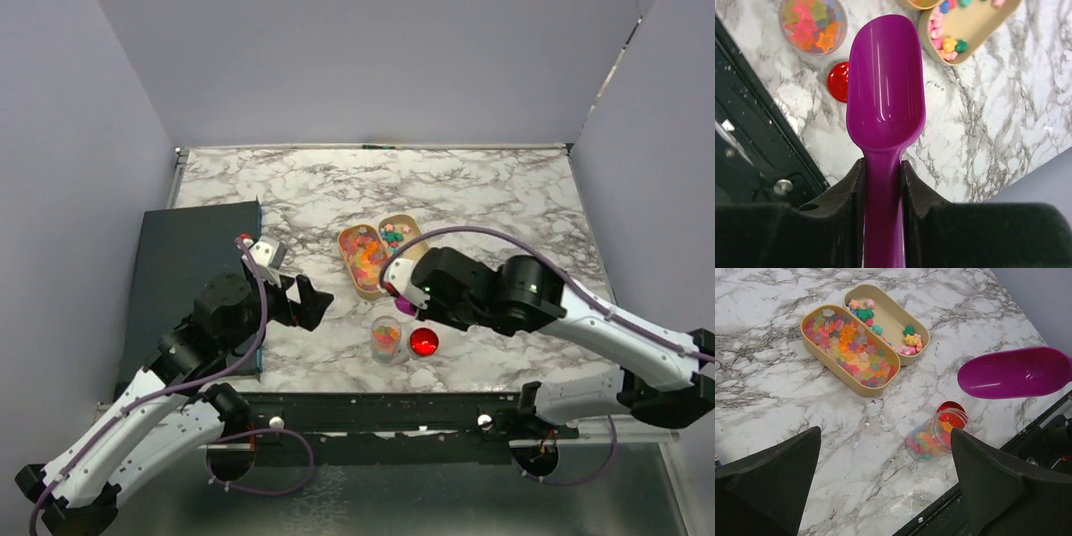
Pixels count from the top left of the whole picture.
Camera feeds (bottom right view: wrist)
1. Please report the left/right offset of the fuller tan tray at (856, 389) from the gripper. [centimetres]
6.2 centimetres left
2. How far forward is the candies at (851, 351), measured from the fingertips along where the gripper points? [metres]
Around 0.268 metres
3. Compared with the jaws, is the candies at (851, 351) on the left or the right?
Left
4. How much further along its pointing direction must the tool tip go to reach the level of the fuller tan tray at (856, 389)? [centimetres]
Around 18.9 centimetres
